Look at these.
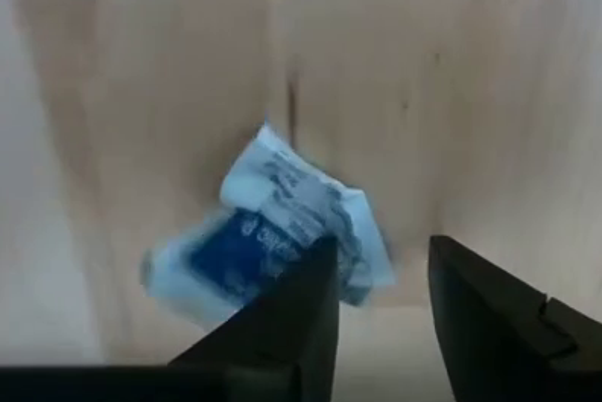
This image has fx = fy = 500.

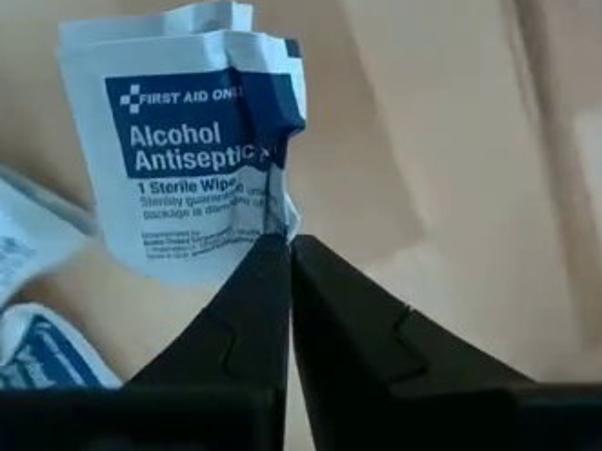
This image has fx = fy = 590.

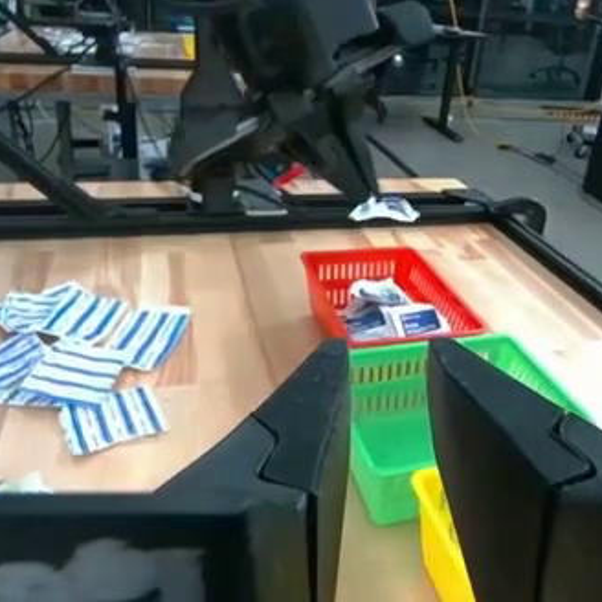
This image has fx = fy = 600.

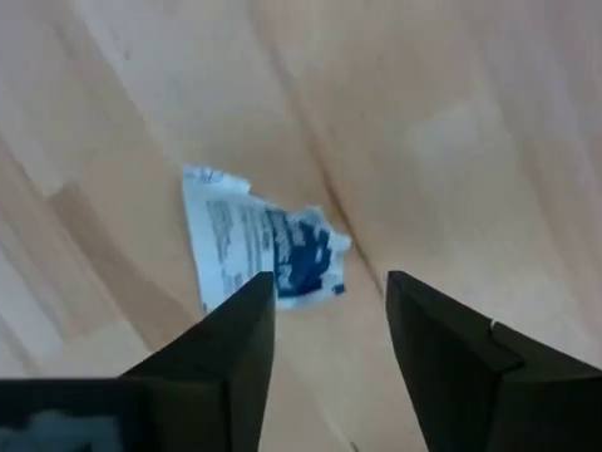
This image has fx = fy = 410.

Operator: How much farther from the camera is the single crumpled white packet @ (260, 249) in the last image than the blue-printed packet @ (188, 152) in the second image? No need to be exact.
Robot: 3 centimeters
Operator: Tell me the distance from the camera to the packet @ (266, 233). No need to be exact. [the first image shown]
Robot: 11 centimeters
